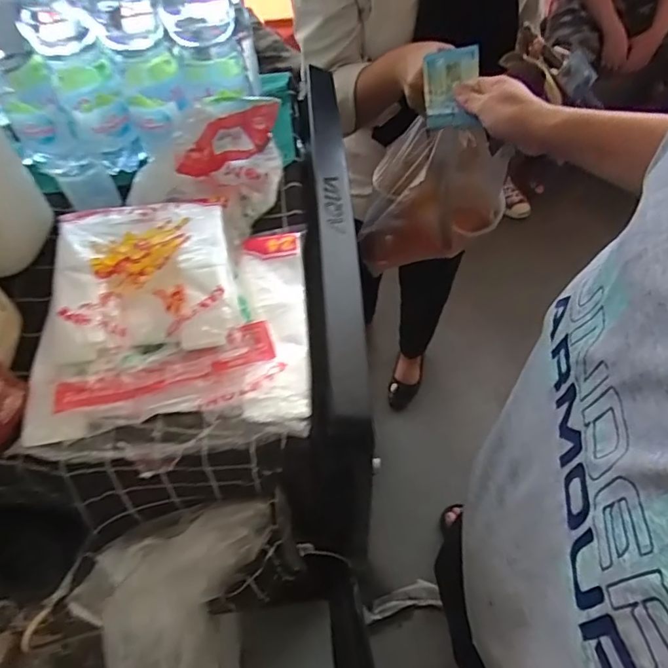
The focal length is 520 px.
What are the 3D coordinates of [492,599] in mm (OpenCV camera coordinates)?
(118, 198, 391)

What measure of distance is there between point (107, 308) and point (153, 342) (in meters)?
0.05

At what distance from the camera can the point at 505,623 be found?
37.0 cm

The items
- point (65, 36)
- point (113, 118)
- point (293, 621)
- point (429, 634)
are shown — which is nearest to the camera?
point (65, 36)

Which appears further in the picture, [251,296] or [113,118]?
[113,118]

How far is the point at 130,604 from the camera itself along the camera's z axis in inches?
17.13

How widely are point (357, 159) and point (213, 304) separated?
0.62 m

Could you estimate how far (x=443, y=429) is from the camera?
5.312ft

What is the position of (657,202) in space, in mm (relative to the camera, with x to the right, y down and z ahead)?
(169, -69, 273)

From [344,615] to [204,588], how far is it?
0.45 metres

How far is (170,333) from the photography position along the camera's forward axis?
0.47m

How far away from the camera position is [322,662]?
0.78 m

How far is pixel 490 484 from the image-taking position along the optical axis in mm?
425

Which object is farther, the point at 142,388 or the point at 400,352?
the point at 400,352

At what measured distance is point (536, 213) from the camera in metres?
1.98

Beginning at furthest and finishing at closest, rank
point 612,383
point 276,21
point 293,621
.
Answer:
point 276,21
point 293,621
point 612,383

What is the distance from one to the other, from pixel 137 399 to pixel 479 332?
1463 millimetres

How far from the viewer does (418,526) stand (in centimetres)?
149.5

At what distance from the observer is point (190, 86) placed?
1.886 ft

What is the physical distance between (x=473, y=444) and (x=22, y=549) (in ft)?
4.51

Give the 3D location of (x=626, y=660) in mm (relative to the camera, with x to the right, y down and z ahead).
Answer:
(125, 140, 224)

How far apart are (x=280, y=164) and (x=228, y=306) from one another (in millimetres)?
219

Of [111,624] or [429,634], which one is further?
[429,634]
